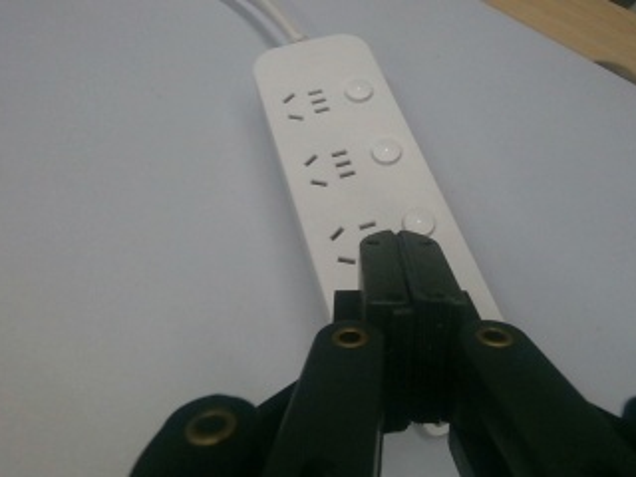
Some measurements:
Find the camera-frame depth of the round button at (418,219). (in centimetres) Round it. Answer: Approximately 19 centimetres
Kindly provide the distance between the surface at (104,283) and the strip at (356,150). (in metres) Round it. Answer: Approximately 0.14 metres
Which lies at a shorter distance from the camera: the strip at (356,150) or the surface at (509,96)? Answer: The strip at (356,150)
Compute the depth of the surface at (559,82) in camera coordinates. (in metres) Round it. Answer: Approximately 0.26 metres
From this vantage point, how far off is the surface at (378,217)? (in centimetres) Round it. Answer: Approximately 19 centimetres
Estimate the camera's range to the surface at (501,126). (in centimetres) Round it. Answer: Approximately 25 centimetres
